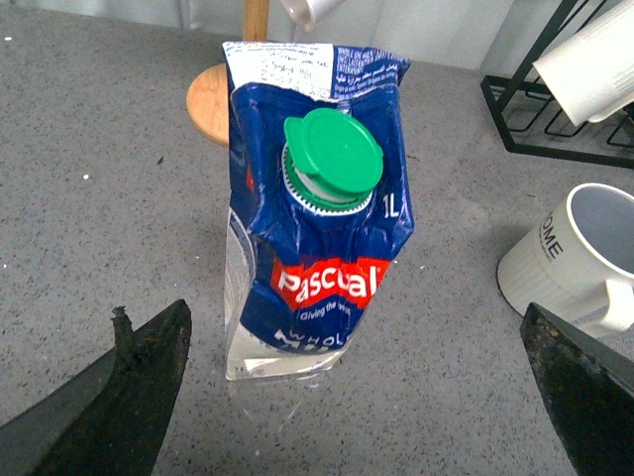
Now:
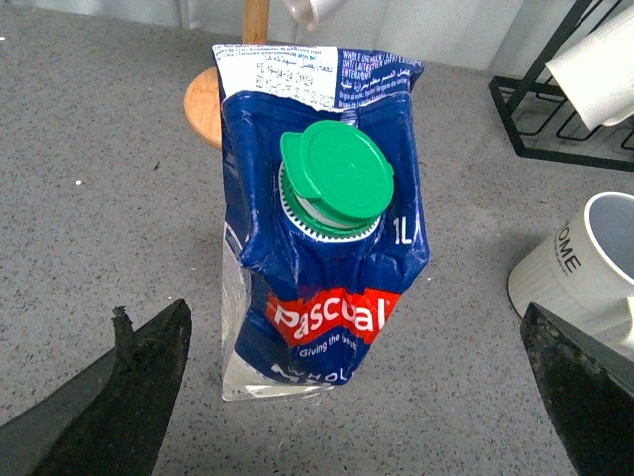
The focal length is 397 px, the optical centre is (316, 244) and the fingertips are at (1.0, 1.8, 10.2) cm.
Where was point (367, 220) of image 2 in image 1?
[359, 195]
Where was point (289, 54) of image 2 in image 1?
[290, 50]
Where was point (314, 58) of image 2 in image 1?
[312, 54]
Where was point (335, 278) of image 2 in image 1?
[332, 248]
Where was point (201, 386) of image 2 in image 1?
[206, 367]
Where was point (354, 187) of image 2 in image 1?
[347, 166]
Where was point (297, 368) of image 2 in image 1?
[298, 331]
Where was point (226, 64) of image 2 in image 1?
[235, 60]
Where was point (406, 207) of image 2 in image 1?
[394, 185]
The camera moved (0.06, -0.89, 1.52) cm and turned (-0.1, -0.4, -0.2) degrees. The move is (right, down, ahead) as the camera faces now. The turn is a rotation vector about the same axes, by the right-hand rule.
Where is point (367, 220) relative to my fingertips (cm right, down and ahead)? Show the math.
Same point in image 1: (359, 195)
Lens distortion: small
Corrected for the turn = (359, 195) rotated by (0.1, 0.4, 0.2) degrees = (362, 194)
Disparity in y = 194 - 220 = -26 px
Pixels from centre = 194 - 244 = -50 px
Depth = (focal length * move down - pixels from centre * move ahead) / disparity = (397 * (-0.89) - (-50) * 1.52) / (-26) = (-353.33 - (-76)) / (-26) = -277.33 / (-26) = 10.7 cm
Right of the camera = (x - centre x) * depth / focal length = (367 - 316) * 10.7 / 397 = 1.4 cm
Down from the camera = (y - centre y) * depth / focal length = (220 - 244) * 10.7 / 397 = -0.6 cm
Offset = (right, down, depth) - fingertips = (1.4, -0.6, 10.7) - (1.0, 1.8, 10.2) = (0.4, -2.4, 0.5) cm
Between the fingers? no
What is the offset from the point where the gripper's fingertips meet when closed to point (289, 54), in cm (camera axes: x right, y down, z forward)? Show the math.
Same point in image 1: (290, 50)
Lens distortion: small
Corrected for the turn = (290, 50) rotated by (0.1, 0.4, 0.2) degrees = (293, 49)
Disparity in y = 49 - 54 = -5 px, too small to triangulate
Depth by eye: about 11.9 cm
Right of the camera = (x - centre x) * depth / focal length = (289 - 316) * 11.9 / 397 = -0.8 cm
Down from the camera = (y - centre y) * depth / focal length = (54 - 244) * 11.9 / 397 = -5.7 cm
Offset = (right, down, depth) - fingertips = (-0.8, -5.7, 11.9) - (1.0, 1.8, 10.2) = (-1.8, -7.5, 1.7) cm
Between the fingers? no
